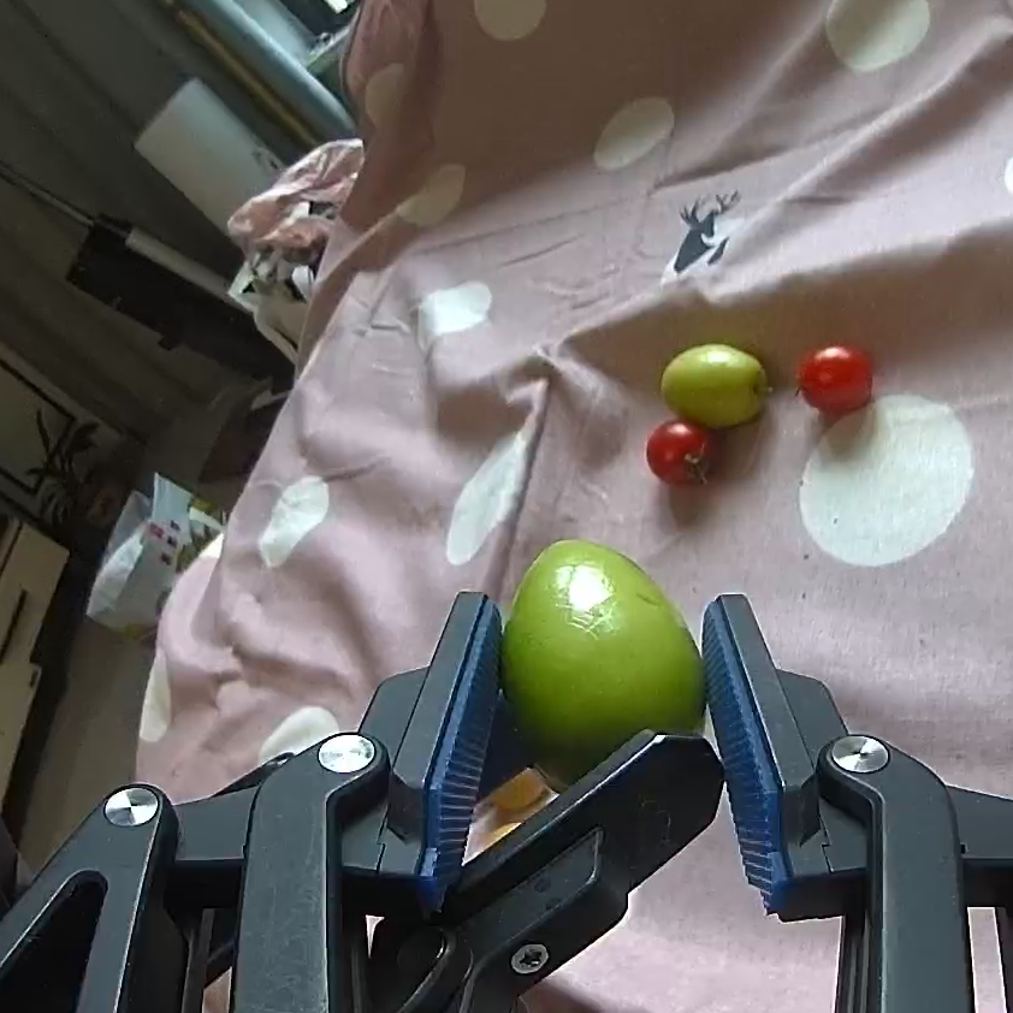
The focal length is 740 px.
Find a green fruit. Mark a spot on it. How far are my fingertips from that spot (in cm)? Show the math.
Where the fingertips would meet: pixel (612, 630), depth ≈ 12.9 cm
Green fruit: pixel (712, 385), depth ≈ 29.8 cm
Forward = object depth - fingertip depth = 29.8 - 12.9 = 16.9 cm
Right of the fingertips ≈ 4.2 cm
Down from the fingertips ≈ -5.3 cm
Distance = √(forward² + right² + down²) = √(16.9² + 4.2² + (-5.3)²) = 18.2 cm
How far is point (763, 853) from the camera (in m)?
0.07
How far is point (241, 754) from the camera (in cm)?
35.9
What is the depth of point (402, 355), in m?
0.51
